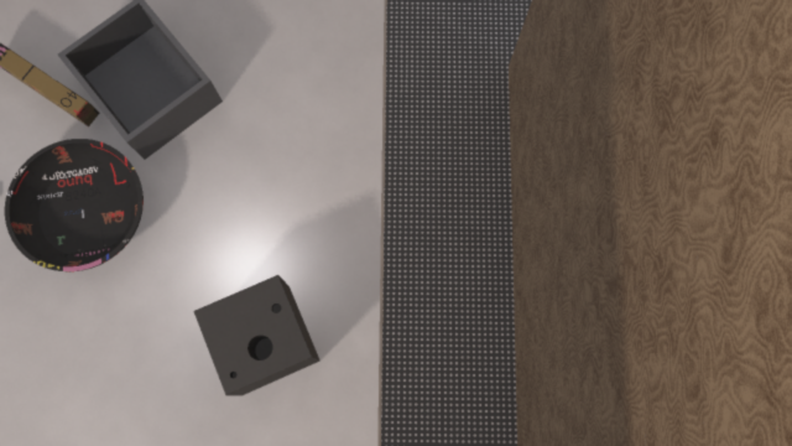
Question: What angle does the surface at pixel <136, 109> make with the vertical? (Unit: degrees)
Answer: Approximately 90 deg

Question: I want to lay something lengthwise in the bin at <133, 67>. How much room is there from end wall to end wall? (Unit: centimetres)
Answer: Approximately 8 cm

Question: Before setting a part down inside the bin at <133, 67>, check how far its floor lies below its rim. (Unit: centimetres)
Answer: Approximately 4 cm

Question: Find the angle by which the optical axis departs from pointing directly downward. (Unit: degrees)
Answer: Approximately 13 deg

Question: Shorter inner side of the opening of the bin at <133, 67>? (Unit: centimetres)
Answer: Approximately 7 cm

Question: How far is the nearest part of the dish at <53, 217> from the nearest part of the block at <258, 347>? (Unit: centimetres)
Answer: Approximately 8 cm

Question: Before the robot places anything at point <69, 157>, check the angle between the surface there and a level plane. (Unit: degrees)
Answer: Approximately 56 deg

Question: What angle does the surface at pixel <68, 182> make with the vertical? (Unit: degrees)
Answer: Approximately 90 deg

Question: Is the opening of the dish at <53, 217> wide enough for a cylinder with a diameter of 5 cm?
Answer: Yes

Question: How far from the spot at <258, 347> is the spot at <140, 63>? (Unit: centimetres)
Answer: Approximately 25 cm

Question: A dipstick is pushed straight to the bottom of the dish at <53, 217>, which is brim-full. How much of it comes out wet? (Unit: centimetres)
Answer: Approximately 2 cm

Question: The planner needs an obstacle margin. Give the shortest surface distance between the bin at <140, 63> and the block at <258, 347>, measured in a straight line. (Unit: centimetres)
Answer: Approximately 13 cm

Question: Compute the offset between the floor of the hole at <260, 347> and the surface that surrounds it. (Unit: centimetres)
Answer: Approximately 3 cm

